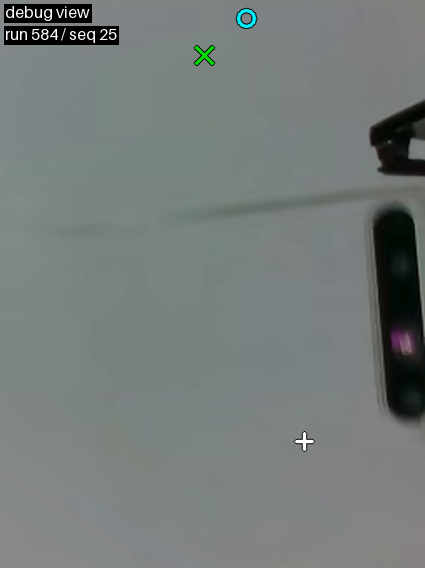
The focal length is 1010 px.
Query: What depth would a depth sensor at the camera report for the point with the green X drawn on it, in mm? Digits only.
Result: 753
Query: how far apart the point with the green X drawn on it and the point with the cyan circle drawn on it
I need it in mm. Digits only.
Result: 41
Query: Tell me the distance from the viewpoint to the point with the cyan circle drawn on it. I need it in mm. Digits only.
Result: 752
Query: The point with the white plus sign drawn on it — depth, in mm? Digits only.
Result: 738
